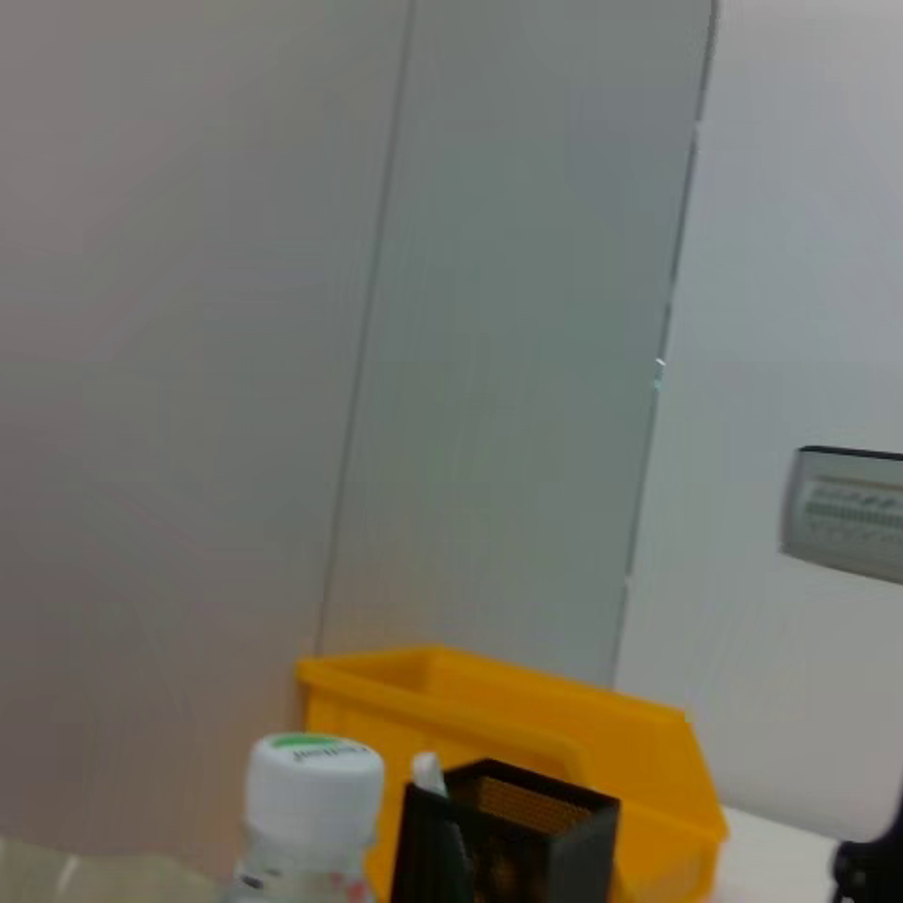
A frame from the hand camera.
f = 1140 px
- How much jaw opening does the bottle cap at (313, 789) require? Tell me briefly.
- Something like 1.2 in.
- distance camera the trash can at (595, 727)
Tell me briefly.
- I'd say 27.6 in.
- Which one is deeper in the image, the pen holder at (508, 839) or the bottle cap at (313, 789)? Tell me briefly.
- The pen holder is the farther one.
